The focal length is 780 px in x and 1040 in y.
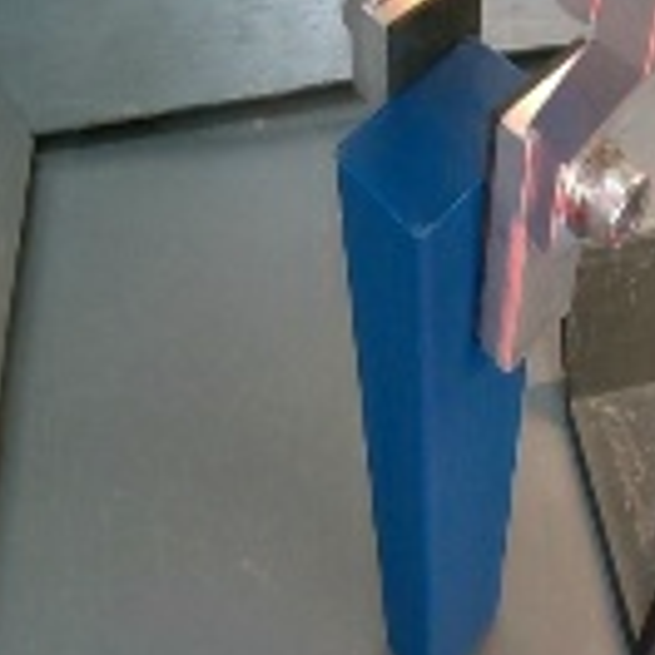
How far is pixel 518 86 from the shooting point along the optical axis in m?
0.12

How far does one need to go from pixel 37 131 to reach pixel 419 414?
0.27m

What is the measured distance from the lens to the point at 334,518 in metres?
0.27

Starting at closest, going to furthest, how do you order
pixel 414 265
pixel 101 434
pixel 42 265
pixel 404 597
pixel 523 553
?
1. pixel 414 265
2. pixel 404 597
3. pixel 523 553
4. pixel 101 434
5. pixel 42 265

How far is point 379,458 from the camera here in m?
0.18

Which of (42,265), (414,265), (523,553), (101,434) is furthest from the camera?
(42,265)

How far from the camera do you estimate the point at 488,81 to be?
0.14 m

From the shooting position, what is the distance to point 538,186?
116mm

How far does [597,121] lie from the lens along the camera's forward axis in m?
0.11

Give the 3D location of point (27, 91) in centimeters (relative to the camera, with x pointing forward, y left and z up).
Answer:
(37.0, 13.2, 7.8)

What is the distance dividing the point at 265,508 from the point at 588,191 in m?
0.18

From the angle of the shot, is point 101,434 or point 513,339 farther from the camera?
point 101,434

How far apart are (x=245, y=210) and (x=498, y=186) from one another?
9.03 inches

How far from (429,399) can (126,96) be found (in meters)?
0.26

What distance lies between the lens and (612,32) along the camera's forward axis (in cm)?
10.1

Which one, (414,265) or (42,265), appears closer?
(414,265)

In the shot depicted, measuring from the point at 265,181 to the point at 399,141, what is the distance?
222mm

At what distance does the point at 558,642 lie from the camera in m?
0.23

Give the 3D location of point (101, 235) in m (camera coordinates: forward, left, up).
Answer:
(0.347, 0.095, 0.028)

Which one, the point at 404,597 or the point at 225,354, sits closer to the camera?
the point at 404,597

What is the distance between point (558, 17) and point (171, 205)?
0.19 metres

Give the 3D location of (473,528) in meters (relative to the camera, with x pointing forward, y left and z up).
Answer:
(0.197, -0.038, -0.039)

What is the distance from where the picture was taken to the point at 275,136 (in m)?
0.37
